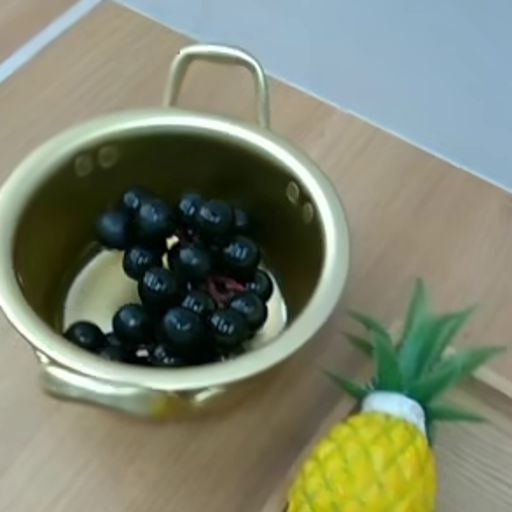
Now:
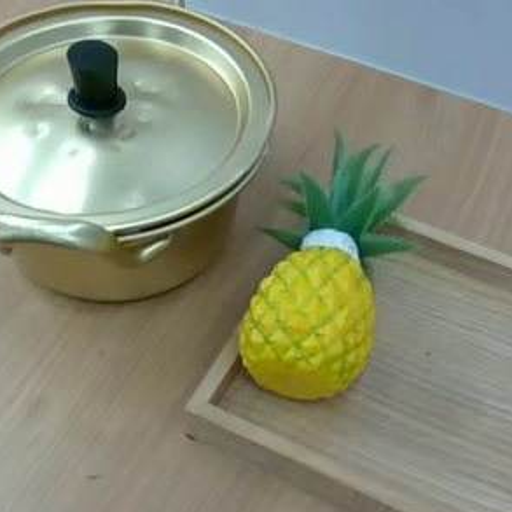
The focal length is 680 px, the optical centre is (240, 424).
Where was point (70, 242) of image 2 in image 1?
[123, 402]
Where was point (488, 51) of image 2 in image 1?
out of view
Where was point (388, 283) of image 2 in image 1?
[449, 432]
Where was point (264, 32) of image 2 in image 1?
[347, 112]
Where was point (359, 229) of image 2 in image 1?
[428, 396]
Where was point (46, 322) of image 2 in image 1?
[86, 431]
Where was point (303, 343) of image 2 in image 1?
out of view
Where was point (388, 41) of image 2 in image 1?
[479, 144]
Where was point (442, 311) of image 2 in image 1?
[503, 473]
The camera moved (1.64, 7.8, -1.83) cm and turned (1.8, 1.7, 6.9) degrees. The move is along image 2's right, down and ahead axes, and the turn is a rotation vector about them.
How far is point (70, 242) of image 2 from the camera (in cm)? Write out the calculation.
Match in image 1: (123, 402)
Lens distortion: small
Corrected for the turn = (123, 402) rotated by (-1.8, -1.7, -6.9) degrees = (102, 439)
Disparity in y = 439 - 242 = 197 px
Pixels from centre = 439 - 424 = 15 px
Depth = (focal length * move down - pixels from centre * move ahead) / disparity = (680 * 7.8 - 15 * (-1.83)) / 197 = (5304 - (-27.45)) / 197 = 5331.45 / 197 = 27.1 cm
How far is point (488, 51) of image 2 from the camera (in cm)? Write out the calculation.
Match in image 1: out of view, so can't triangulate
Depth: about 42.1 cm
